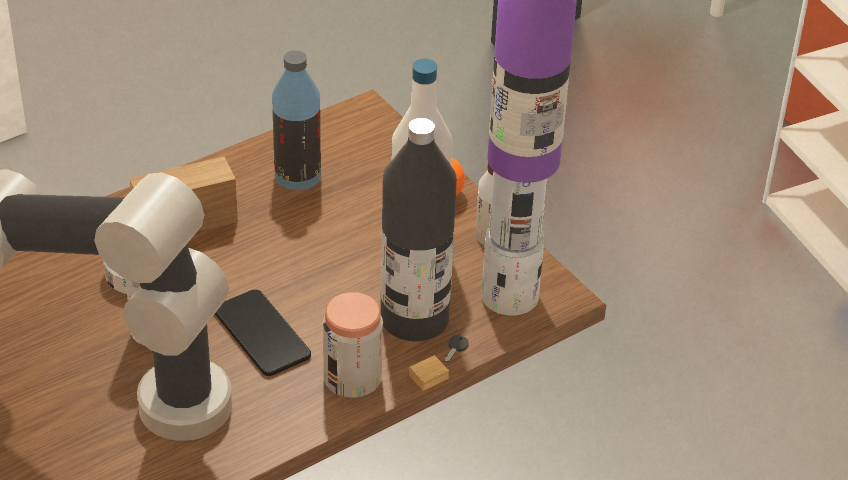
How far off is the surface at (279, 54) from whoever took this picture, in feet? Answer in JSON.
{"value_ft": 12.6}

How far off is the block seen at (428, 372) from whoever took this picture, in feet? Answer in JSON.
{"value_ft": 7.4}

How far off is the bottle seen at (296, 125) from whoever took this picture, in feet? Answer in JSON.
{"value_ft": 8.0}

